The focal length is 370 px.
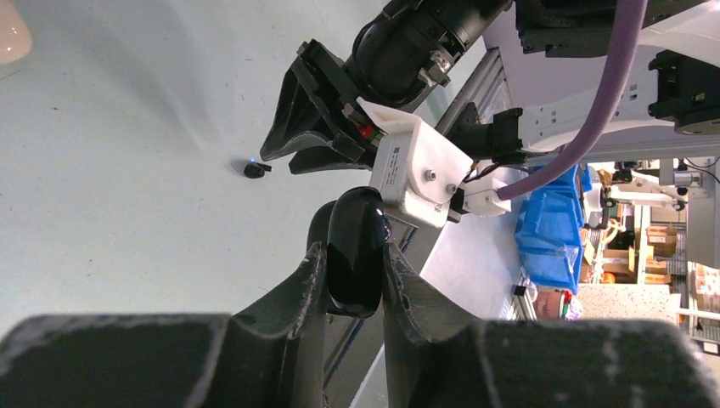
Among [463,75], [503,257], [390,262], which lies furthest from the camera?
[503,257]

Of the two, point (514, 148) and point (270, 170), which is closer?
point (270, 170)

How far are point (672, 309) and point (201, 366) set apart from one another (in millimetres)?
4392

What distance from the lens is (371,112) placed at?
0.20 meters

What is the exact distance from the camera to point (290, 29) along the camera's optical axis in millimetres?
384

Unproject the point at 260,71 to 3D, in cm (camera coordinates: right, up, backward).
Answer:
(-10.0, 13.0, -35.7)

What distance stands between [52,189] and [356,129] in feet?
0.67

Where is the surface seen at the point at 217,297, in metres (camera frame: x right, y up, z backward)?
(-0.129, -0.083, -0.324)

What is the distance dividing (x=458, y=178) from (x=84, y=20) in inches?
10.74

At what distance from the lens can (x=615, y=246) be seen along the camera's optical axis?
397.4cm

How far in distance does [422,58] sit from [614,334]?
212 millimetres

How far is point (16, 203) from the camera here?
8.82 inches

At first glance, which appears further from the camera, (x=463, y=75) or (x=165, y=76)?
(x=463, y=75)

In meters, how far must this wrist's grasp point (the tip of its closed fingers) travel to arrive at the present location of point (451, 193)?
0.07

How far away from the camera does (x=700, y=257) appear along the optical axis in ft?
3.10

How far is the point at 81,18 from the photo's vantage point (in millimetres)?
248

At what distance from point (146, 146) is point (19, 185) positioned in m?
0.08

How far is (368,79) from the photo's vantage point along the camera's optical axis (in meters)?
0.23

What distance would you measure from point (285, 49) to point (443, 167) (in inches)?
10.66

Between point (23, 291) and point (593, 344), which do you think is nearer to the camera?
point (593, 344)

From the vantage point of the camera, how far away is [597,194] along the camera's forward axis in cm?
137.6

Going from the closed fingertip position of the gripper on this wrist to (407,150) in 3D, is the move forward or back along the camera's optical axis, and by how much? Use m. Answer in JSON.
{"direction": "forward", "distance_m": 0.023}

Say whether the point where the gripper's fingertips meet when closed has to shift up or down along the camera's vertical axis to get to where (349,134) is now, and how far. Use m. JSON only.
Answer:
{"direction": "up", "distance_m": 0.059}

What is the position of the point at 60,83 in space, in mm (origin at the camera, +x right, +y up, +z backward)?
(-200, 80, -240)

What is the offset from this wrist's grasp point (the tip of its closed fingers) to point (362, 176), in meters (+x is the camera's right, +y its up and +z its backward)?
(0.002, 0.056, -0.326)

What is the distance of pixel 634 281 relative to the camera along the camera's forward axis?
3.65 meters

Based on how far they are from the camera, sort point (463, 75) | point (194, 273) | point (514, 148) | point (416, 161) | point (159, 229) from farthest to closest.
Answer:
point (463, 75) > point (514, 148) > point (194, 273) > point (159, 229) > point (416, 161)
